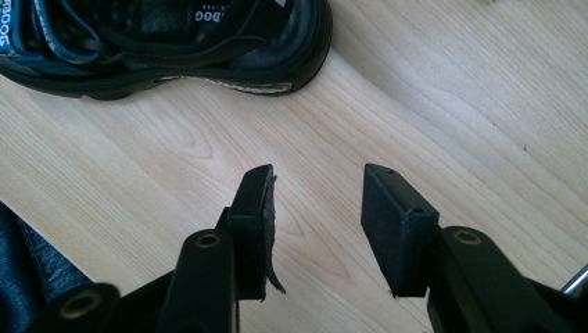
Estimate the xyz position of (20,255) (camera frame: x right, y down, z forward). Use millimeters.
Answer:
(-187, 61, 205)

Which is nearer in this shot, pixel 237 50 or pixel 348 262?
pixel 237 50

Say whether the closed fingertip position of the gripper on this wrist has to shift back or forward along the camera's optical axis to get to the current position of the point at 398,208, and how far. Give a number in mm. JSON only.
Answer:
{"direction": "back", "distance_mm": 38}

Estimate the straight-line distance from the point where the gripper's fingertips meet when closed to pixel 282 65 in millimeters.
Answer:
75

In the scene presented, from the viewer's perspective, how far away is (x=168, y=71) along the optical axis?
0.541 ft

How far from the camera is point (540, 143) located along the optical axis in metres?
0.181

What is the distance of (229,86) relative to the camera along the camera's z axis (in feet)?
0.581

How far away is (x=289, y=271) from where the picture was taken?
0.634 ft

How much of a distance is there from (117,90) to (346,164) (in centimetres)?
14.3

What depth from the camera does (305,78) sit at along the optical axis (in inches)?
6.74

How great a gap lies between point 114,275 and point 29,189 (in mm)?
80

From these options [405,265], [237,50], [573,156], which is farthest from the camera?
[573,156]

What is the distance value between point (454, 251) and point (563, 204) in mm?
175

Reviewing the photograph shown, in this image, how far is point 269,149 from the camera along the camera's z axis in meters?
0.189

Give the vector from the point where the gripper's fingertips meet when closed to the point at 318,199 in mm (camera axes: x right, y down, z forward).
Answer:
(7, 14, 77)

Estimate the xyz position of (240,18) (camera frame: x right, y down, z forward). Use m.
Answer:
(-0.020, -0.055, 0.111)

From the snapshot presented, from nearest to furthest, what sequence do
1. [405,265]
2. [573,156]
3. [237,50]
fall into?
[405,265], [237,50], [573,156]

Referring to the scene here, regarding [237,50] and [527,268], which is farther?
[527,268]

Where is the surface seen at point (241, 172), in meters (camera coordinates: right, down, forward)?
(-0.033, 0.004, 0.191)

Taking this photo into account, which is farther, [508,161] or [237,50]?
[508,161]

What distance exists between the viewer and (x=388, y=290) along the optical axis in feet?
0.625

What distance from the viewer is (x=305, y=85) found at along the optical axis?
18.3 centimetres

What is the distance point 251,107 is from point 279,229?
7.9 cm

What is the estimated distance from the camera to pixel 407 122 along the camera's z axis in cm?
18.4

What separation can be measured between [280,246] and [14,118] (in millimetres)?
193

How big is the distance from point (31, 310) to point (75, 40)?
198 millimetres

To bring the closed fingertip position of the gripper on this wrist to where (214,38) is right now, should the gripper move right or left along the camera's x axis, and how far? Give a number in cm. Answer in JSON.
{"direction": "left", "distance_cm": 4.0}
